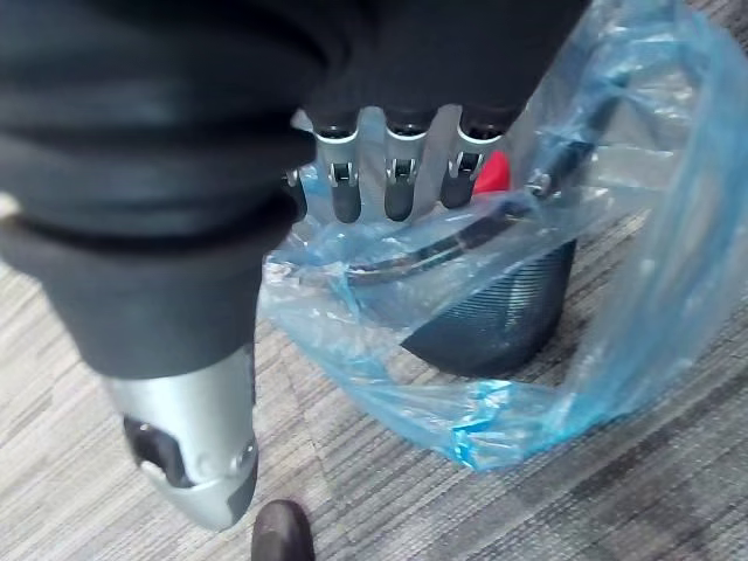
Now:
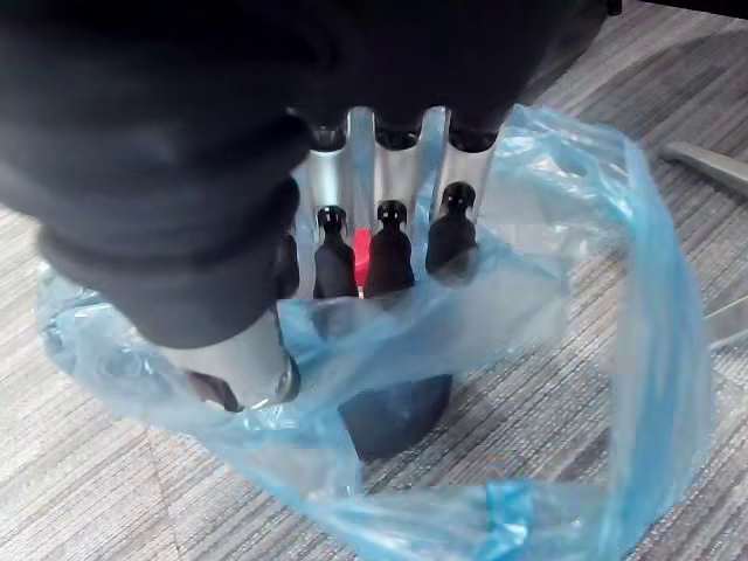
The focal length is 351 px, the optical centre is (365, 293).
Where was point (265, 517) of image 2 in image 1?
[382, 428]
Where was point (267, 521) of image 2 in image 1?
[385, 430]
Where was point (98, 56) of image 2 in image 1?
on the gripper
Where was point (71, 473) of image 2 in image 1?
hidden
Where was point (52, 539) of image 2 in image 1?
hidden
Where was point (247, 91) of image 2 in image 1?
on the gripper
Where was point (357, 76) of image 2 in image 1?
on the gripper
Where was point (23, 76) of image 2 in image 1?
on the gripper
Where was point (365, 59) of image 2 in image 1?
on the gripper
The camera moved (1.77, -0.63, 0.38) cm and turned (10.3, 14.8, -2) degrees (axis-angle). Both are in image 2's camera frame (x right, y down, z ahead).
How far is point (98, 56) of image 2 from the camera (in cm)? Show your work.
Match in image 1: it moves with the camera, so can't triangulate
Depth by eye ≈ 3.8 cm
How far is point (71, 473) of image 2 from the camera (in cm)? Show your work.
Match in image 1: hidden, so can't triangulate
Depth by eye ≈ 41.7 cm
